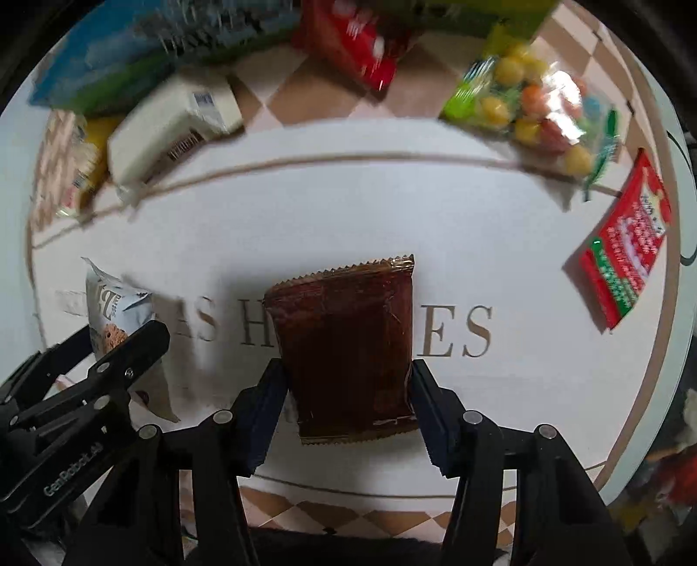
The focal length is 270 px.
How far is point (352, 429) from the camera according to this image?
0.380ft

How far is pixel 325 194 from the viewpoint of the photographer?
12.5 cm

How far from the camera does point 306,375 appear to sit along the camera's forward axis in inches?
4.34

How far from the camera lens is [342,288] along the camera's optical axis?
3.99 inches

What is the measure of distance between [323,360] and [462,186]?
0.102 meters

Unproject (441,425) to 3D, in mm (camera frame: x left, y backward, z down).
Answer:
(-26, -73, 41)

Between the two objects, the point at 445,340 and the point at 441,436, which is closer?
the point at 441,436

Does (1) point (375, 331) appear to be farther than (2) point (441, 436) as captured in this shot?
Yes

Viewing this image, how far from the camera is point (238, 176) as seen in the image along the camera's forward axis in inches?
5.13

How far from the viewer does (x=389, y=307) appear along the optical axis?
0.335 ft

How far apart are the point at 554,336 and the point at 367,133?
0.149 meters

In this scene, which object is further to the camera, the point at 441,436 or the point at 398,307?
the point at 398,307

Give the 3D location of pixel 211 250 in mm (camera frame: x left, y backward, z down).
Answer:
(87, -142, -26)

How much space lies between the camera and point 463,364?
0.130 metres

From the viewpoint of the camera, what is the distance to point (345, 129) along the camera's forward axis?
117 mm

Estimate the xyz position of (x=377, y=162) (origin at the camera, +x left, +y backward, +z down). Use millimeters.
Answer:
(-10, -119, -64)

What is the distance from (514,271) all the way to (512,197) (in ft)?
0.120

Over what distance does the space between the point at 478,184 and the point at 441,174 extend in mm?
18

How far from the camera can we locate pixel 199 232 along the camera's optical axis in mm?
141

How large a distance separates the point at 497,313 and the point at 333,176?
4.20 inches
